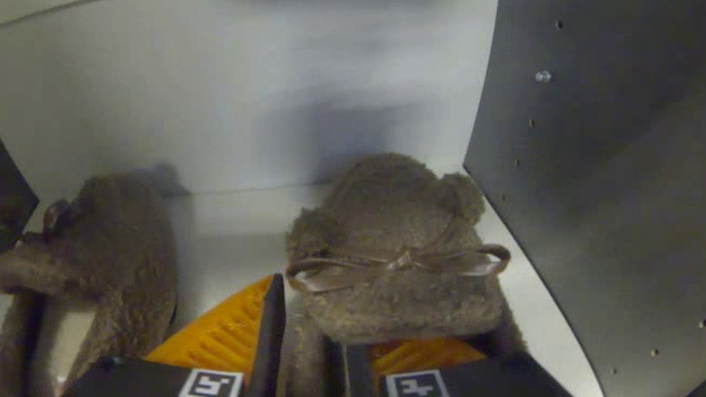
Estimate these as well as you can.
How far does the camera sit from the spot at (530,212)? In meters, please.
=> 0.182m.
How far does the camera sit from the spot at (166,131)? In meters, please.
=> 0.190m.
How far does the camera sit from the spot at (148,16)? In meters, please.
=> 0.135m.
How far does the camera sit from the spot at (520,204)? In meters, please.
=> 0.192m.
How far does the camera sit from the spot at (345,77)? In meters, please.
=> 0.186m.
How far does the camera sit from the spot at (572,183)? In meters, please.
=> 0.146m.
